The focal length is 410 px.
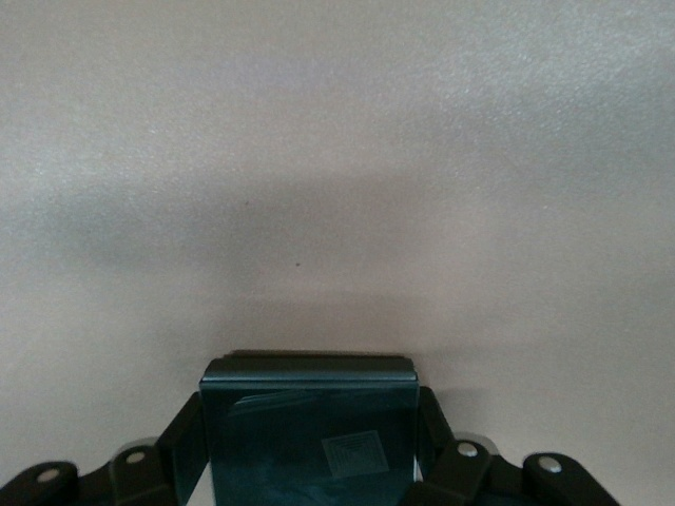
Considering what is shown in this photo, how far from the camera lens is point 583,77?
11.6cm

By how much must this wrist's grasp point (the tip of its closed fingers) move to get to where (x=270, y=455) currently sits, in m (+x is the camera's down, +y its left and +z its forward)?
(0.005, 0.011, -0.034)

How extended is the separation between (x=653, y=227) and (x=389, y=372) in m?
0.093

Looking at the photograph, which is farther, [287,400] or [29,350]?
[29,350]

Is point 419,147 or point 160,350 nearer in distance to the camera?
point 419,147

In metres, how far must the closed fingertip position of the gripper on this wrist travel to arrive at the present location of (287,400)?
0.040

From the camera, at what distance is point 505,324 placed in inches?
5.31

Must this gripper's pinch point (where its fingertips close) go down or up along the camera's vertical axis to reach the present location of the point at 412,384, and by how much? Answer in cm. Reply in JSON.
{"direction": "up", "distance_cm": 2.0}

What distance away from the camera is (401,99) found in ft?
0.396

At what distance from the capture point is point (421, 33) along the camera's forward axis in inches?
4.57

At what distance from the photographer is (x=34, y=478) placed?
0.098 metres

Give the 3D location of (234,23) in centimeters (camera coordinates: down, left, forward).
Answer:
(-6.8, 3.1, 11.9)

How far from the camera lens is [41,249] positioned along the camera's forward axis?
140 millimetres

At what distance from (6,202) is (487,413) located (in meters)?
0.180

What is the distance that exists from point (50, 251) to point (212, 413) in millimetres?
80

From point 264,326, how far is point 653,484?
15.0 centimetres

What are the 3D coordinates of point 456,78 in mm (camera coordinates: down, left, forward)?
(-51, -34, 118)

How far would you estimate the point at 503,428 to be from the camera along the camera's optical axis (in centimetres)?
14.4

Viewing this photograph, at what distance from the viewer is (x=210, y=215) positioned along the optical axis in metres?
0.133

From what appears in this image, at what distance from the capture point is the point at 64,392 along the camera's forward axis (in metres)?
0.153

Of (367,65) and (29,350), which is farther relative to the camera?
(29,350)

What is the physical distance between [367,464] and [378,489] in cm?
1.0

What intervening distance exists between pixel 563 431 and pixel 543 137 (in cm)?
10.2

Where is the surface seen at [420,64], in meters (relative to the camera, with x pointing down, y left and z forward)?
(-0.055, -0.023, 0.118)

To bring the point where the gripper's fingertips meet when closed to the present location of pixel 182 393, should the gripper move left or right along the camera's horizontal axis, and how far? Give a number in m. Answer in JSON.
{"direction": "left", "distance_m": 0.047}
